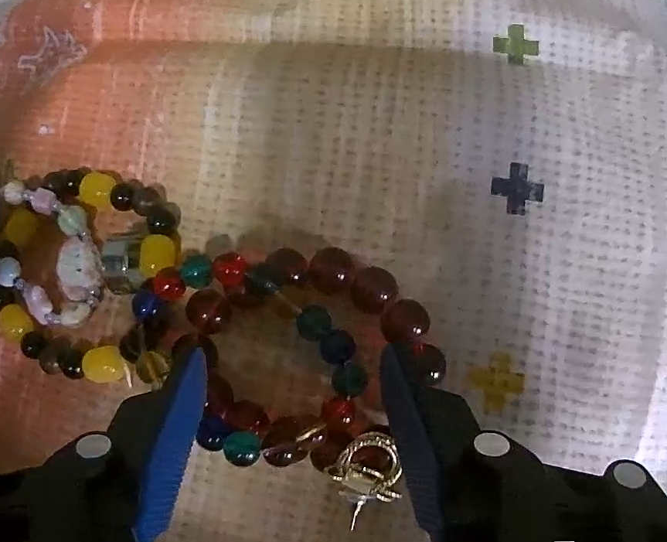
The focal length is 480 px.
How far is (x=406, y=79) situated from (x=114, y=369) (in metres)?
0.130

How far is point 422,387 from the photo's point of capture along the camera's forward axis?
9.6 cm

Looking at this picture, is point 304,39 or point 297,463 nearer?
point 297,463

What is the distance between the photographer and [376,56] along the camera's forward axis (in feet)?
0.484

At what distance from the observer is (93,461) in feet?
0.230

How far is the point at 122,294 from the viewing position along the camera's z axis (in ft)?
0.454

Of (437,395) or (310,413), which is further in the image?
(310,413)

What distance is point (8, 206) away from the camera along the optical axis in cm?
14.7

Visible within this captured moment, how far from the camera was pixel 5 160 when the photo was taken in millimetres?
155

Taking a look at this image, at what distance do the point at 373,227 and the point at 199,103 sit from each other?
7.3 centimetres

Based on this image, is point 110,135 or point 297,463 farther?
point 110,135

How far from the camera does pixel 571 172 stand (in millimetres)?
131

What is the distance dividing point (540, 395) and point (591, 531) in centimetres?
5.9

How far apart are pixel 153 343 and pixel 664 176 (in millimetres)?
170

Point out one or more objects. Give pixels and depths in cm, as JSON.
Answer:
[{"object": "striped cloth", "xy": [611, 123], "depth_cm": 13.2}, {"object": "gold clasp", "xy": [369, 468], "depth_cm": 11.5}]

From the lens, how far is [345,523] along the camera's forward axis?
0.389 feet

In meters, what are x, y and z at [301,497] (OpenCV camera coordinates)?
(-0.008, 0.063, 0.122)

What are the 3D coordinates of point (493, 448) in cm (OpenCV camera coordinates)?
(2.8, 3.1, 7.7)
